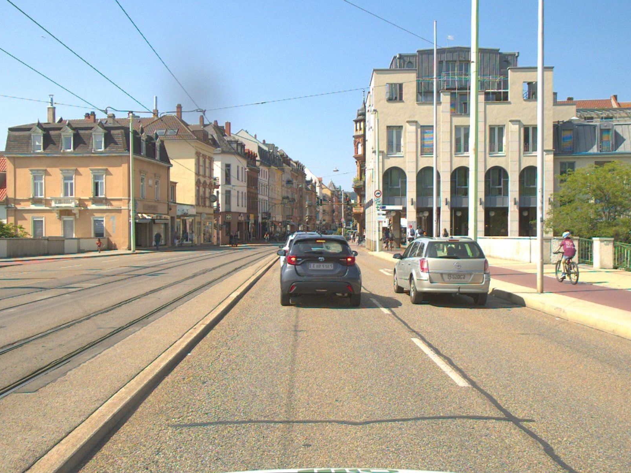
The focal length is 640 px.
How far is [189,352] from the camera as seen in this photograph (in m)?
8.06

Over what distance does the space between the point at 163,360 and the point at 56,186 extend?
54.1 meters

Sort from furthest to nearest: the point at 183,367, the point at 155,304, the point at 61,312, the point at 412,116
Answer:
1. the point at 412,116
2. the point at 155,304
3. the point at 61,312
4. the point at 183,367

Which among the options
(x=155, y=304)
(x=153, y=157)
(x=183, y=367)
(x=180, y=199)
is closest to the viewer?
(x=183, y=367)

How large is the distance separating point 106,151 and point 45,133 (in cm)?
590

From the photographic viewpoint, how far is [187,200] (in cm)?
7543

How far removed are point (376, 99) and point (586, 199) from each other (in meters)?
18.4

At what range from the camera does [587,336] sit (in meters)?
9.91

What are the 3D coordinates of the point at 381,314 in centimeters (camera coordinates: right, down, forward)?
(126, 141, 1206)

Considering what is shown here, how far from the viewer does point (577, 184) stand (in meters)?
46.6

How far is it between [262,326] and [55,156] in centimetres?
5142

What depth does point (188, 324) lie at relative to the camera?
9980 mm

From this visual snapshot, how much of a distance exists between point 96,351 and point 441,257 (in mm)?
7743

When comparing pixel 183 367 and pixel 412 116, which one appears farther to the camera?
pixel 412 116

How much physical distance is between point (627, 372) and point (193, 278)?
51.0 ft

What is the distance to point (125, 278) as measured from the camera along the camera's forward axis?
2116 cm

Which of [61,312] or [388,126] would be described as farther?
[388,126]

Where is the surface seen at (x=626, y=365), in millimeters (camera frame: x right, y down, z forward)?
(3757, 1482, 7709)

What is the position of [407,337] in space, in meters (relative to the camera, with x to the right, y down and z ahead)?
(1.40, 1.46, 9.67)

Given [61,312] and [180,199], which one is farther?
[180,199]

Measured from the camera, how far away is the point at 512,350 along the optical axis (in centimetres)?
858

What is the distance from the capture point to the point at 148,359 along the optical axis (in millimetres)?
7222

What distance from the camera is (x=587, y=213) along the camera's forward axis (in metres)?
43.6
